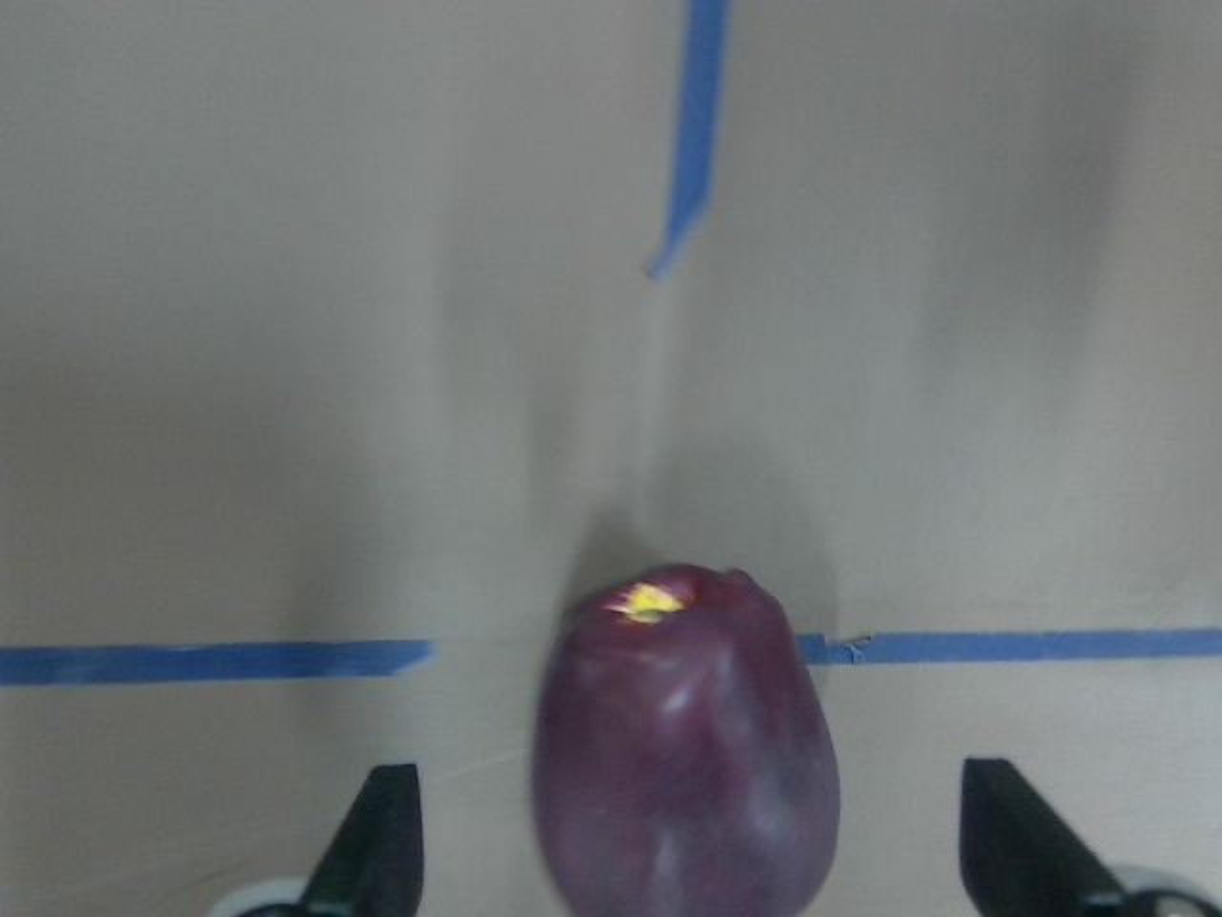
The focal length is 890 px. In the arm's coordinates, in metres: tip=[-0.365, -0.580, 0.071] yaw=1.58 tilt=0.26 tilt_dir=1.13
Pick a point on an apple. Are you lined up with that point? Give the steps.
Apple: at (688, 767)
Where the gripper would land: (653, 722)
Gap right in the image ≈ 0.007 m
Gap up in the image ≈ -0.009 m
Image right, in the arm's axes = (cos(yaw), sin(yaw)) = (cos(1.58), sin(1.58)) = (-0.009, 1.000)
Image up, in the arm's axes = (-sin(yaw), cos(yaw)) = (-1.000, -0.009)
Move = gap right · image right + gap up · image up = 0.007 · (-0.009, 1.000) + (-0.009) · (-1.000, -0.009) = (0.009, 0.007) m
Goal = tip + move = (-0.365, -0.580) + (0.009, 0.007) = (-0.356, -0.573) m
Length of the move = √(0.009² + 0.007²) = 0.011 m
Lined up (within 0.02 m)? 0.011 < 0.02, so yes
